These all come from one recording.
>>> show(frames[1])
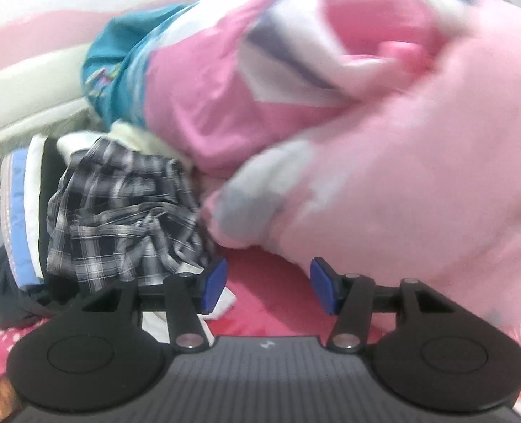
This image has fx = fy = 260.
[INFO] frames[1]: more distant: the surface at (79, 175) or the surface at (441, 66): surface at (79, 175)
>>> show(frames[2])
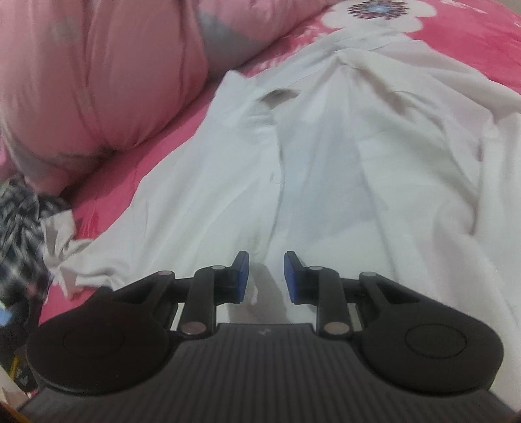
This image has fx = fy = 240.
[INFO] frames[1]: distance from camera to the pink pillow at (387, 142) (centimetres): 20
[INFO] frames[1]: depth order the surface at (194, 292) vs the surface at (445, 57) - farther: surface at (445, 57)
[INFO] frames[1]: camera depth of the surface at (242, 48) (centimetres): 26
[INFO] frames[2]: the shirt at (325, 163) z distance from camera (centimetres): 19
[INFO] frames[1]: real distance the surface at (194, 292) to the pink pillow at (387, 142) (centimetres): 20
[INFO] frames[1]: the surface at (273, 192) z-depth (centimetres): 27
